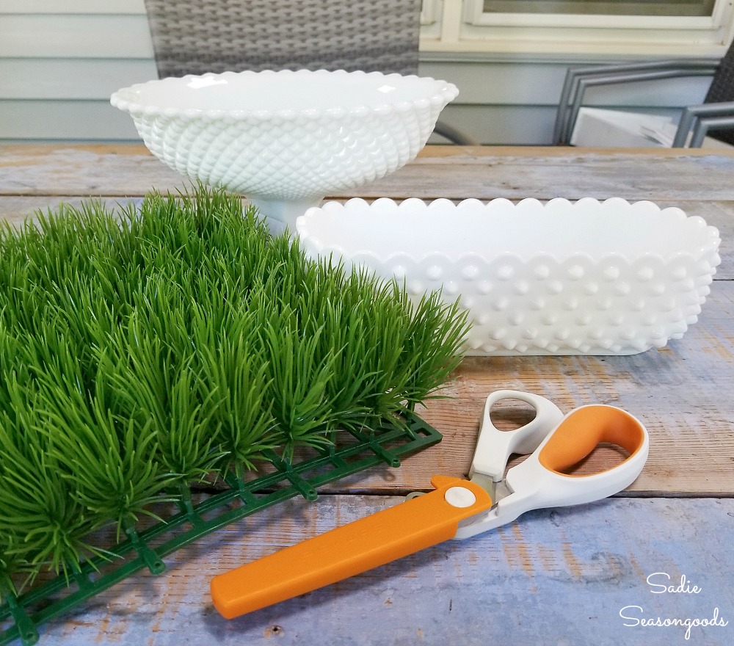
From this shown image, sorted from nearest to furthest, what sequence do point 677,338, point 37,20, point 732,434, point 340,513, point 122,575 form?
point 122,575, point 340,513, point 732,434, point 677,338, point 37,20

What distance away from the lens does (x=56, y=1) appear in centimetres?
148

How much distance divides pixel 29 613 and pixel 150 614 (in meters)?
0.05

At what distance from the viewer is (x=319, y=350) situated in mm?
307

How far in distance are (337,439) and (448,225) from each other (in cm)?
24

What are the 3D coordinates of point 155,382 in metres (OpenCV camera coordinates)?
(-0.09, 0.03, 0.27)

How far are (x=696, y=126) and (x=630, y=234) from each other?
0.89 metres

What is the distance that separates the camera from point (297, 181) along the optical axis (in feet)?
1.59

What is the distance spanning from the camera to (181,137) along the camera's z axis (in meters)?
0.46

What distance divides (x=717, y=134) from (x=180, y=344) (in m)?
1.70

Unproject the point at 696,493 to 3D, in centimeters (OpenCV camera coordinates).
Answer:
(17, 9, 32)

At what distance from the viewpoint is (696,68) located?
1.51 meters

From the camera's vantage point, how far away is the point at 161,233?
0.43m

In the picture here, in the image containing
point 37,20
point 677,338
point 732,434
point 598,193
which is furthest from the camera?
point 37,20

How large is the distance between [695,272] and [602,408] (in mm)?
129

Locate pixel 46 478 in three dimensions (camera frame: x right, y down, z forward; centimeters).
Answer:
(-12, 6, 23)

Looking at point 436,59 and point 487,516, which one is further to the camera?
point 436,59

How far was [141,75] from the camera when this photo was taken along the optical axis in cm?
160

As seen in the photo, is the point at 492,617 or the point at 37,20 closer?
the point at 492,617

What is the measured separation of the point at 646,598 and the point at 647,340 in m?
0.20

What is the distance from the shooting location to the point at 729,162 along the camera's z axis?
0.89 meters

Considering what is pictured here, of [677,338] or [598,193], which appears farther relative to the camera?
[598,193]

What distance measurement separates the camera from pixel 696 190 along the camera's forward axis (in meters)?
0.78
